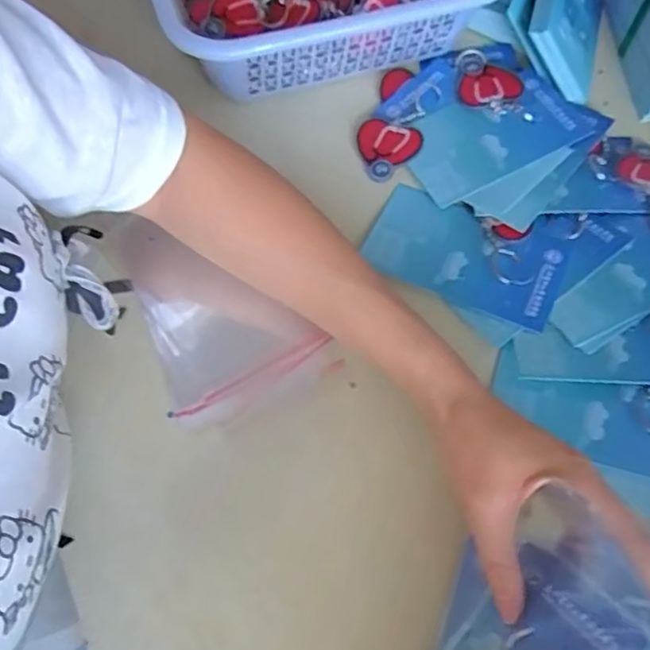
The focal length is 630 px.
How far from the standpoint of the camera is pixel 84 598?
0.353 m

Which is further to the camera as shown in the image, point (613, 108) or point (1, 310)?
point (613, 108)

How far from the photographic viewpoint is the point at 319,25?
1.422 ft

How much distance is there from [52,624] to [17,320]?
0.870ft

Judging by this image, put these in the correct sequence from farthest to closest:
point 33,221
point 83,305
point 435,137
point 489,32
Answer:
point 489,32 → point 435,137 → point 83,305 → point 33,221

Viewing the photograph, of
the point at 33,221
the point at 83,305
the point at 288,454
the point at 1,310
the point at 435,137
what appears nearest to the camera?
the point at 1,310

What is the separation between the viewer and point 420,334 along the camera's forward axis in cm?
34.8

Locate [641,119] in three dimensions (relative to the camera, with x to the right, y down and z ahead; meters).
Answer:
(0.256, -0.166, 0.507)

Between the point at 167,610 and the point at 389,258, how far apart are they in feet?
0.872

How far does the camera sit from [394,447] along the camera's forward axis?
1.283 ft

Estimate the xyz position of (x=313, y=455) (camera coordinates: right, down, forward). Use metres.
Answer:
(-0.007, 0.082, 0.395)

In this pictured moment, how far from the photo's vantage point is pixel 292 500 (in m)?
0.389

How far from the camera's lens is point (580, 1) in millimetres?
519

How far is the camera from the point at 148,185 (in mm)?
366

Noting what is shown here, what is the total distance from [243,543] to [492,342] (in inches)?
8.02

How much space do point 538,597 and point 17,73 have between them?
339mm

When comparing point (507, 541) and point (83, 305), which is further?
point (83, 305)

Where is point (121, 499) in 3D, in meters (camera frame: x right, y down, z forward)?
(-0.124, 0.106, 0.381)

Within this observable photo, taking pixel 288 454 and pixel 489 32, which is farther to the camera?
pixel 489 32

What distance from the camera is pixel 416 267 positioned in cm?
44.3

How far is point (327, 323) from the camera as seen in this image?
38.5 centimetres

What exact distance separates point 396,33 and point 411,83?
0.156 feet

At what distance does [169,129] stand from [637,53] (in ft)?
1.321
